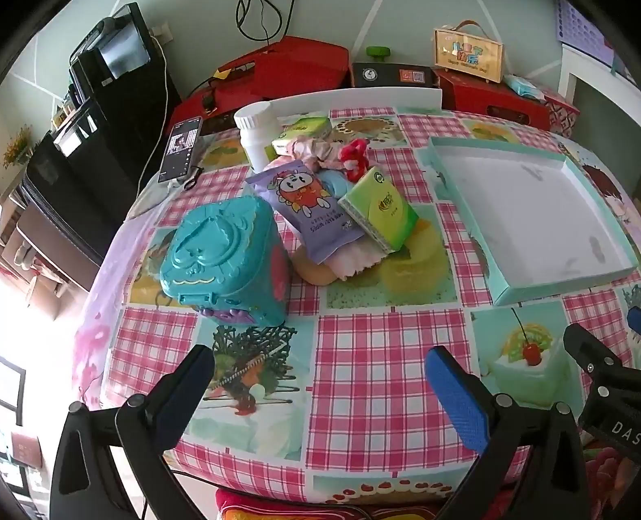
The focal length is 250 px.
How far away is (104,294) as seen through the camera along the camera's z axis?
0.256 metres

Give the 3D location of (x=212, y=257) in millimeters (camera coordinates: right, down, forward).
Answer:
(-65, -2, 140)

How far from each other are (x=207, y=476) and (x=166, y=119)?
0.782 meters

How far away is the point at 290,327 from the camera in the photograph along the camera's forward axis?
199mm

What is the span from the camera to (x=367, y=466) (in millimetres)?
121

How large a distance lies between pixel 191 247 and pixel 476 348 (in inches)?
8.68

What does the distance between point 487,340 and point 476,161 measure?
0.830 feet

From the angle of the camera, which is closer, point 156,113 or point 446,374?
point 446,374

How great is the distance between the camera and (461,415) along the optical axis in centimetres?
6.4

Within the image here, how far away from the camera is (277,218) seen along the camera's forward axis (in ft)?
0.898

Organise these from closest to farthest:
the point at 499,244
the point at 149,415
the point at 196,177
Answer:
the point at 149,415
the point at 499,244
the point at 196,177

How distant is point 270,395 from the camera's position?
0.541ft

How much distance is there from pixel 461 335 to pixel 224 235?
187 millimetres

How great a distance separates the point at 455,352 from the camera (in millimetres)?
159

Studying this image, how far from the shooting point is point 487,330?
0.534ft

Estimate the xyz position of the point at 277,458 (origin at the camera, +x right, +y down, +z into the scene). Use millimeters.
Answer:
(-31, 139, 133)

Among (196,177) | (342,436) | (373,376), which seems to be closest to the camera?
(342,436)

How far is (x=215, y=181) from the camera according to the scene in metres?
0.356

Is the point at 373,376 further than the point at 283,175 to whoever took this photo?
No

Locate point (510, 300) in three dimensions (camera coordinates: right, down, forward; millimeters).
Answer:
(158, 30, 161)

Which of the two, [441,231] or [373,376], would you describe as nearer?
[373,376]

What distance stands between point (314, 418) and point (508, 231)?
25.5cm

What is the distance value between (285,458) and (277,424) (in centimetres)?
2.7
